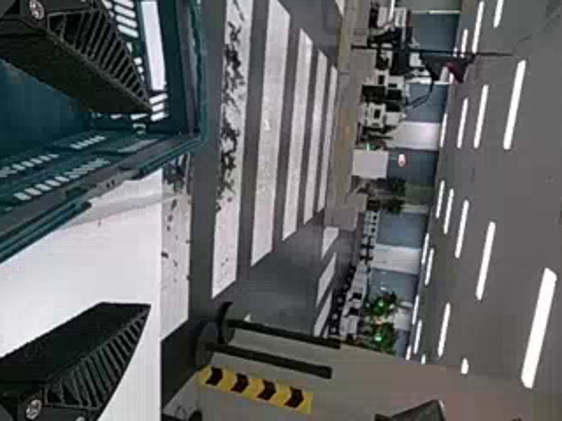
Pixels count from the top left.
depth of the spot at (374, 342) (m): 10.05
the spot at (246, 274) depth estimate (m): 3.27
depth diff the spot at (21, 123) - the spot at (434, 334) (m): -9.06
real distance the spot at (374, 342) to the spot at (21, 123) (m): 10.68
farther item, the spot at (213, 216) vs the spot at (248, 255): spot at (248, 255)
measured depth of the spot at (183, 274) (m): 2.25
